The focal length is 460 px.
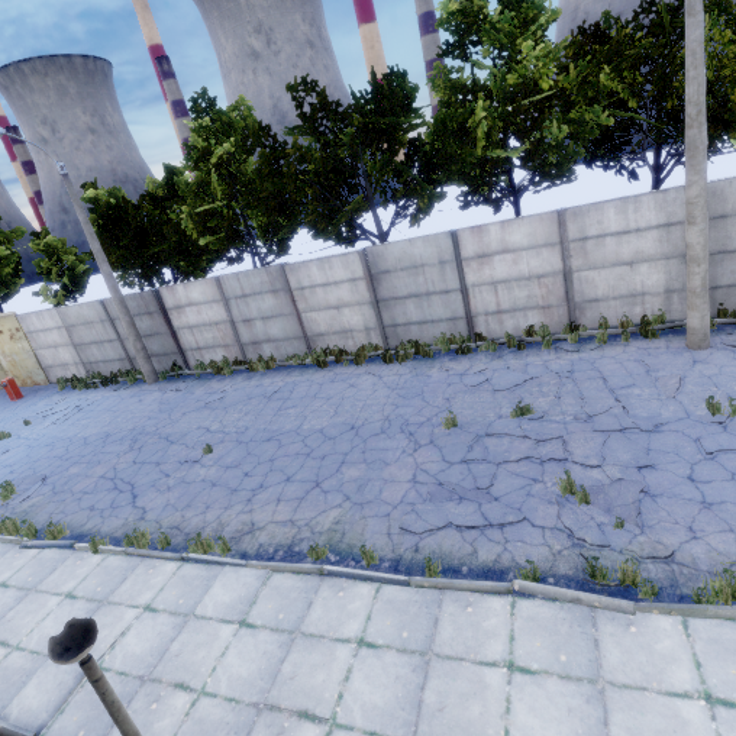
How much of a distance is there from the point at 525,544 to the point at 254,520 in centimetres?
525

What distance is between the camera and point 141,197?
21955 mm

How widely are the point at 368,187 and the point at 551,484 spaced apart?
41.1 ft

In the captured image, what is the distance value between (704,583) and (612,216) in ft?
31.2

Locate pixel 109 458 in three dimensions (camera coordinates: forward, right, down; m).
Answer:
(13.94, -7.68, 2.62)

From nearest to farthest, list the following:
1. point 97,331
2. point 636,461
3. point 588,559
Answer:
point 588,559 < point 636,461 < point 97,331

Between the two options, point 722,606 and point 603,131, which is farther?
point 603,131

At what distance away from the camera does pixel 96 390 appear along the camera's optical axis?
2057 centimetres

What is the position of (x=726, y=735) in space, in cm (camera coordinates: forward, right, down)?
(486, 353, 359)

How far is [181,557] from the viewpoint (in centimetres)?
902

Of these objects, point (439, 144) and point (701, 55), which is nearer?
point (701, 55)

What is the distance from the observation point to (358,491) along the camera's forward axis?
969 centimetres

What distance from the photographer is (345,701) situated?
6035 millimetres

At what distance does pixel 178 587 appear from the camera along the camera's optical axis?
27.8 feet

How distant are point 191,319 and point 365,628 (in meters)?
14.9

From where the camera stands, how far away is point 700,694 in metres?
5.21

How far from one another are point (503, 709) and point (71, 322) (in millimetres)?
22120

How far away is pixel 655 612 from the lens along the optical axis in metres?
6.06

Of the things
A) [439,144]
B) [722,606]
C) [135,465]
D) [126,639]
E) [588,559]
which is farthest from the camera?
[439,144]

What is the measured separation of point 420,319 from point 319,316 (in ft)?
12.1

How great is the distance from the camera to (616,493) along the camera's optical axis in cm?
783

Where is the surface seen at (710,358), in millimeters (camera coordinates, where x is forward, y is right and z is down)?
(11024, 8097, -271)

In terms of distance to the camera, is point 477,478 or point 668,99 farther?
point 668,99
